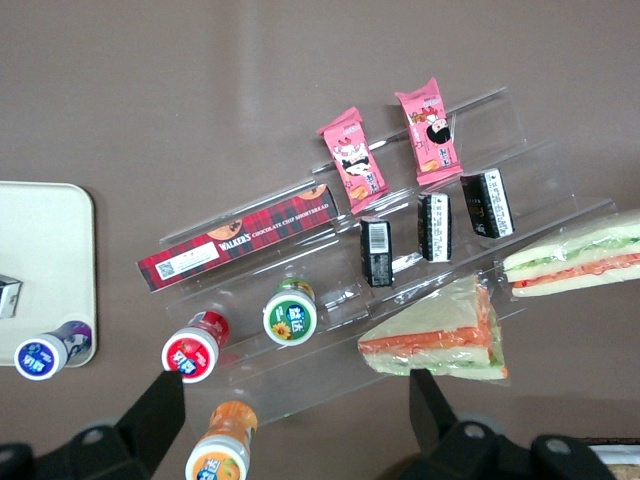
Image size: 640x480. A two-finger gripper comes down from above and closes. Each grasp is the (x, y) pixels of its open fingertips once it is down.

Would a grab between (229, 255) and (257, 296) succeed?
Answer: No

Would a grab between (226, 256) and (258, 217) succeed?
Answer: No

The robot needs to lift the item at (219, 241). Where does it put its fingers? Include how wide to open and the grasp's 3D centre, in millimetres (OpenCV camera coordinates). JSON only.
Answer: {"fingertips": [[231, 213], [252, 260]], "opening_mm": 63, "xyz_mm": [-100, -4, 470]}

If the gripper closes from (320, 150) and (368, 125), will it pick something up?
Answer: Yes

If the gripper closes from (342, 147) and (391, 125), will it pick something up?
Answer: No

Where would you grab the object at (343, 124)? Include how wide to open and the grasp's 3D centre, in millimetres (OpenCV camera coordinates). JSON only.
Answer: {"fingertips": [[324, 161], [369, 136]], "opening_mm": 68, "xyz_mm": [30, -120, 508]}

